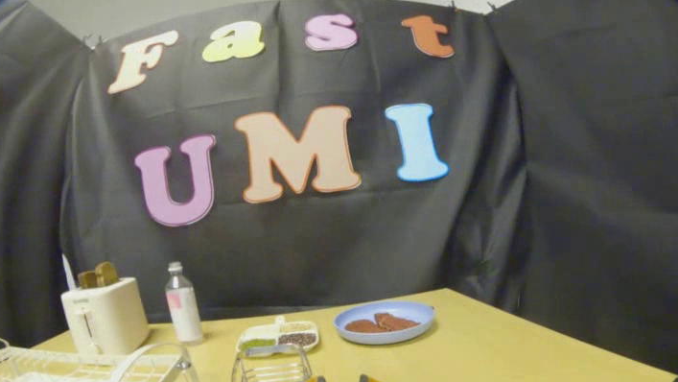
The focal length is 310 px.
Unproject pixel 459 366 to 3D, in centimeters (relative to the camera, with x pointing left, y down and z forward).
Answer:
(-19.1, 30.0, 38.5)

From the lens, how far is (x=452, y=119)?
3.509 ft

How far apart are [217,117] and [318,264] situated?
0.673 metres

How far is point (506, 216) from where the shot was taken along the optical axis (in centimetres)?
97.2

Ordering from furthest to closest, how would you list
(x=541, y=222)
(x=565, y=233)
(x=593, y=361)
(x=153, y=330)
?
(x=541, y=222) > (x=565, y=233) > (x=153, y=330) > (x=593, y=361)

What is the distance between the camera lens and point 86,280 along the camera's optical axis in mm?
474

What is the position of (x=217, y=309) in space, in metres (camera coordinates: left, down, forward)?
(0.410, 0.428, 0.909)

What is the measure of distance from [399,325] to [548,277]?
2.230 ft

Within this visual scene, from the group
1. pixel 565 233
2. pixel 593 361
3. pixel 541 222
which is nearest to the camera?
pixel 593 361

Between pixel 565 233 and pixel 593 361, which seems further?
pixel 565 233

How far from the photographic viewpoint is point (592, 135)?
0.731m

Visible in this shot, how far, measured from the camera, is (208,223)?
3.126ft

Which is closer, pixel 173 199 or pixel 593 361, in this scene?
pixel 593 361

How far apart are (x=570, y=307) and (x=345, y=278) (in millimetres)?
774

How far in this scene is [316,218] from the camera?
99.2cm

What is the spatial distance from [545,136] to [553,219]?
338 mm

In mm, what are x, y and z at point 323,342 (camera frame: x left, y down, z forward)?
(32, 337, 548)

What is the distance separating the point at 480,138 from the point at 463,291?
0.605 m

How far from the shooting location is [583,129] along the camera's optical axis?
0.765m

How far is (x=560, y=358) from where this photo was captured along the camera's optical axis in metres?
0.326

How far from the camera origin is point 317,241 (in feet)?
3.224

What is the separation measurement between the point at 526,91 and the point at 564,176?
0.413m

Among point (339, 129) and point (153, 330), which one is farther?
point (339, 129)
